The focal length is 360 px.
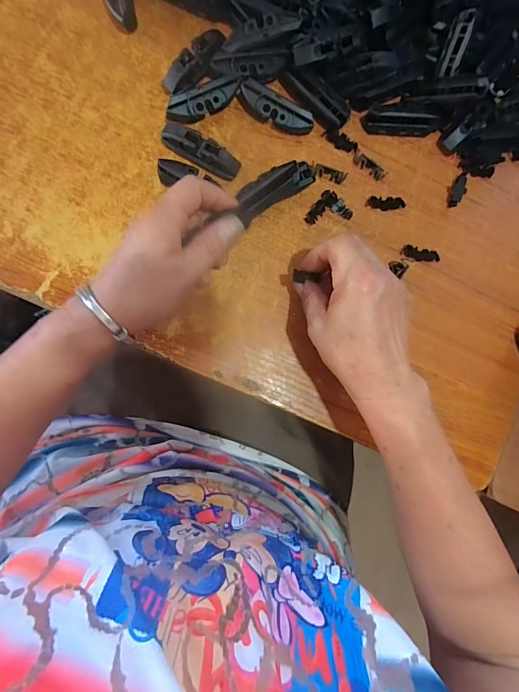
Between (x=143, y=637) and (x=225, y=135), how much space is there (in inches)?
14.60

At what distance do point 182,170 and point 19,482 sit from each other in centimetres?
33.0

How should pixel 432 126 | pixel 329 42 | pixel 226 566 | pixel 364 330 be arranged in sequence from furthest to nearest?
pixel 432 126
pixel 329 42
pixel 364 330
pixel 226 566

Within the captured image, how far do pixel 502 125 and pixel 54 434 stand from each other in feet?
1.822

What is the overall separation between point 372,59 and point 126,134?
0.745 feet

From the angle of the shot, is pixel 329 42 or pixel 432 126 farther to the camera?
pixel 432 126

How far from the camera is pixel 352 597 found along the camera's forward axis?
0.233 metres

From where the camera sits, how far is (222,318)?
331 millimetres

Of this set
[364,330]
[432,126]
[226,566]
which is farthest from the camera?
[432,126]

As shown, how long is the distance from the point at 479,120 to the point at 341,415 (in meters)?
0.319

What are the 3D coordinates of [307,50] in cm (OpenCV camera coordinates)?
(4.1, -25.4, 31.4)

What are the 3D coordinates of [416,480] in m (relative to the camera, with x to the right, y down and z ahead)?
(0.112, 0.097, 0.261)

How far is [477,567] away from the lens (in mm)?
254

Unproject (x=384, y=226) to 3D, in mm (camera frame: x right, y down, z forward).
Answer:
(123, -117, 357)

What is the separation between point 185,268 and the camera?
0.252 meters

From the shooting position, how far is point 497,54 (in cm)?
33.7

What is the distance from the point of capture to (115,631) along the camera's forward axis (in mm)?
170

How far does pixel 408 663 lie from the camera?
19.9 centimetres

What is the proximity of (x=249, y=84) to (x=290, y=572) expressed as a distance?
1.280ft

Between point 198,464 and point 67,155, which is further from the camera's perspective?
point 198,464

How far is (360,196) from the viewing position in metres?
0.355

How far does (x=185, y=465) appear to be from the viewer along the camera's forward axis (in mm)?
374

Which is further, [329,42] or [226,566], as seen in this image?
[329,42]
